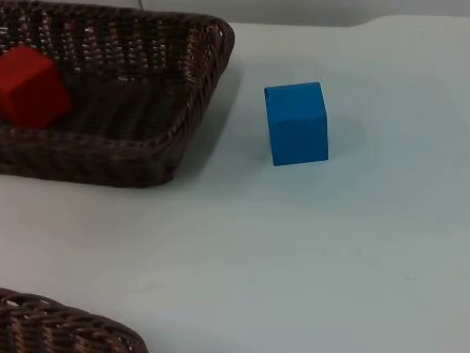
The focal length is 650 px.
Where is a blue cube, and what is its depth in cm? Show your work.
Location: (296, 111)
Edges: (293, 85), (302, 162)
Size in pixels = sqrt((302 - 293)^2 + (162 - 85)^2) = 78 px
True size ≈ 6.6 cm
Distance from the camera = focal length * true size / size in pixels = 650 * 6.6 / 78 = 55.0 cm
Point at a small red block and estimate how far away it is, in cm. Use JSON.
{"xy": [21, 83], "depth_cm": 55.9}
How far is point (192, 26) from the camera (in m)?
0.609
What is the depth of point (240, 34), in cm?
72.1
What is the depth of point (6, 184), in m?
0.579
